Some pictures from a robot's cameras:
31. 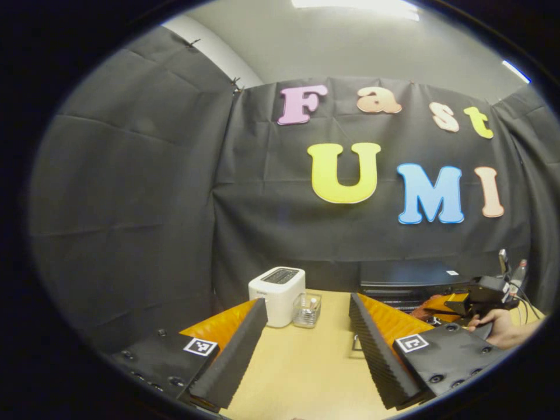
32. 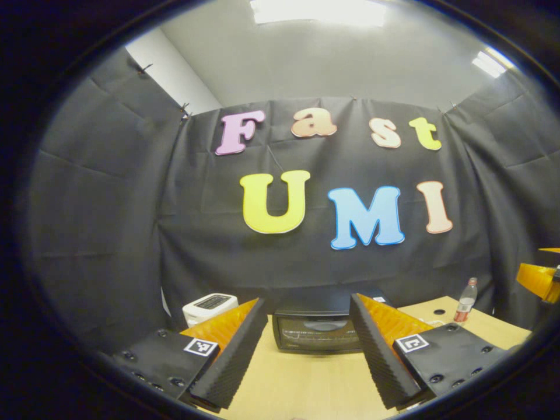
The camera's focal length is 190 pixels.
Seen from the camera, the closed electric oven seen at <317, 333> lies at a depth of 42.5 cm.
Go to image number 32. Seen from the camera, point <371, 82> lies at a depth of 171.9 cm.
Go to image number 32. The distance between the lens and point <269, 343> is 51.7 cm.
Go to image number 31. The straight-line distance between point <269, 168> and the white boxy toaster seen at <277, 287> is 68.6 cm.
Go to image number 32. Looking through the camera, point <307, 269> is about 80.6 cm away.
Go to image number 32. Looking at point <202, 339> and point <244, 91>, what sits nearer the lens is point <202, 339>.
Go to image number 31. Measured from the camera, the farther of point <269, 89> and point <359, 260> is point <269, 89>.
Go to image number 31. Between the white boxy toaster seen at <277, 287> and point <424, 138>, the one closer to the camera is the white boxy toaster seen at <277, 287>.
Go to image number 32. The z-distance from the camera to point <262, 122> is 112.0 cm.
